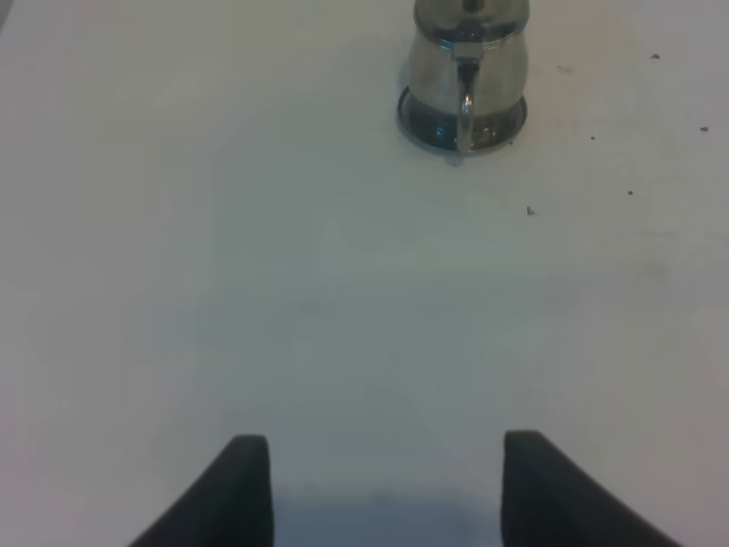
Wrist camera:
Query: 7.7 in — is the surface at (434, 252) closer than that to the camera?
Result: no
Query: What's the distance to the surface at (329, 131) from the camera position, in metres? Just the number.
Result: 0.498
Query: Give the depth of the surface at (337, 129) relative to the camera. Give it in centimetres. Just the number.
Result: 49.9
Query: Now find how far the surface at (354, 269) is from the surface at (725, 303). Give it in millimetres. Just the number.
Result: 217
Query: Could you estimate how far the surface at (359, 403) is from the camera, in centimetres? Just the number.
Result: 38.1
